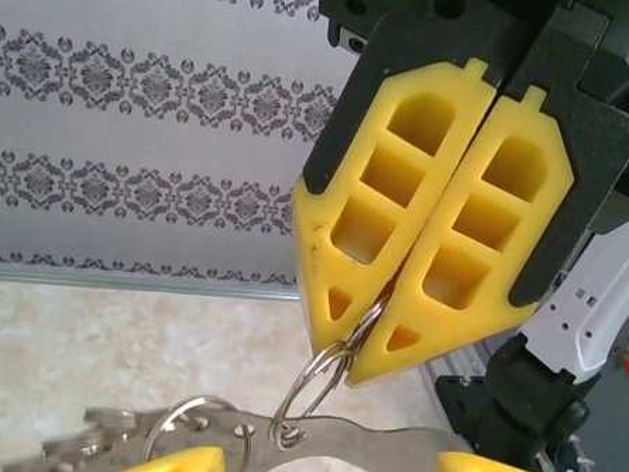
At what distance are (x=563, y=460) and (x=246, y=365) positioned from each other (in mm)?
342

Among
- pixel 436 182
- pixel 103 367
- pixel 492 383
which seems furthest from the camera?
pixel 103 367

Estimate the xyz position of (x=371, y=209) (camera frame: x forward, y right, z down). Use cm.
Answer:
(10.8, 1.1, -0.5)

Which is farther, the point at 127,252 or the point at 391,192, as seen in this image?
the point at 127,252

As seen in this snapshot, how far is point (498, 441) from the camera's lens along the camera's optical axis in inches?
19.69

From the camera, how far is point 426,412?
0.576 m

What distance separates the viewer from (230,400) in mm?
528

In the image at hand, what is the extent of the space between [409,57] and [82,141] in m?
0.587

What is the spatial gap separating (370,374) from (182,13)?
1.778 ft

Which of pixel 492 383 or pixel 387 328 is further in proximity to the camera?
pixel 492 383

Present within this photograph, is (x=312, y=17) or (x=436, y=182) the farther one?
(x=312, y=17)

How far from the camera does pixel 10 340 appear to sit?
529 millimetres

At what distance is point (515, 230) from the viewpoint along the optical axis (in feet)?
0.343

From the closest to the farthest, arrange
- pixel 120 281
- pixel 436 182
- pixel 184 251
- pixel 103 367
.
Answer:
pixel 436 182, pixel 103 367, pixel 120 281, pixel 184 251

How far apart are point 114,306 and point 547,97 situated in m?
0.572

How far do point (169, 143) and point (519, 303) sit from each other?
585mm

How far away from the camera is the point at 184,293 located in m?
0.646

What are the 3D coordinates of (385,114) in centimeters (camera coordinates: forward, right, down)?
(10.8, 1.4, -2.3)

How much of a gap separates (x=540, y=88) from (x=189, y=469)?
9.0cm

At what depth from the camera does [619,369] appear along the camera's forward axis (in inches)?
28.19

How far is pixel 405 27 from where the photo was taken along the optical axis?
109 mm

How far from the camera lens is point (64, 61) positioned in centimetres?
57.5

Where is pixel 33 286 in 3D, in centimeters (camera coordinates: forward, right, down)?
(59.9, -30.3, 5.5)
